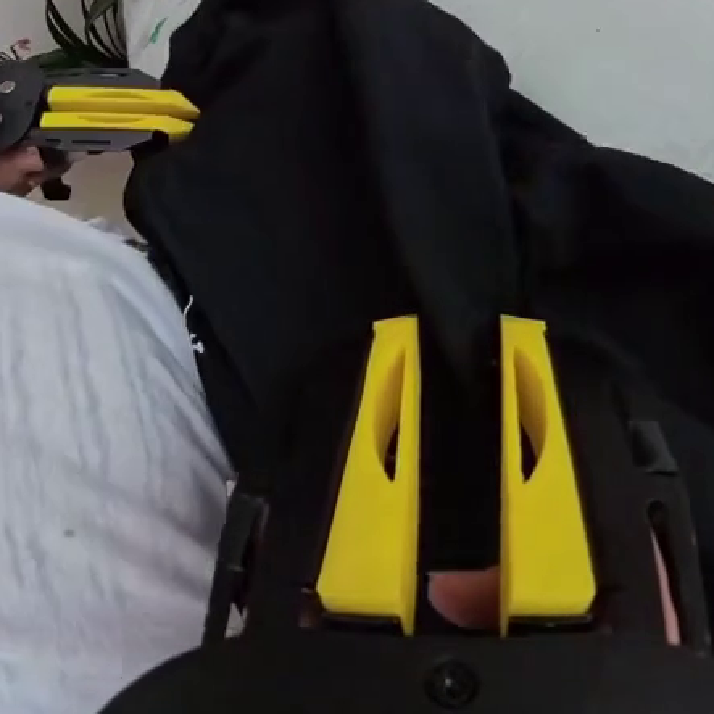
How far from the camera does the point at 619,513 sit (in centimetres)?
6.3

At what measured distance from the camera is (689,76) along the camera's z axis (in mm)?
145

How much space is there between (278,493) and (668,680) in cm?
6.6

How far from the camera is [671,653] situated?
4.0 centimetres

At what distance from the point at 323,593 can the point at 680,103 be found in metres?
0.226

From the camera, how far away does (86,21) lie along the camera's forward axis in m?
0.824

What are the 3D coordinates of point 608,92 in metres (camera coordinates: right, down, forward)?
(0.114, -0.125, 0.169)

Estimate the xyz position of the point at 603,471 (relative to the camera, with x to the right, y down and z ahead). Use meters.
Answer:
(0.042, 0.021, 0.070)

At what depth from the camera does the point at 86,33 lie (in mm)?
837

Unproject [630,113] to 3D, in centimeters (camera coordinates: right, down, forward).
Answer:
(12.1, -11.2, 16.3)

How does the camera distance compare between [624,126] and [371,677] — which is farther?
[624,126]

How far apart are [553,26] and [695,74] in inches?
3.14

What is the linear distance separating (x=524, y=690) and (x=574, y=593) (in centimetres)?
1.9

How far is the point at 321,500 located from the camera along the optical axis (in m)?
0.077

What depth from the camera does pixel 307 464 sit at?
0.083 metres

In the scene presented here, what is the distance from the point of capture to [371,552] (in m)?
0.068

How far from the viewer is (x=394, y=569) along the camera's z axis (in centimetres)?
6.5
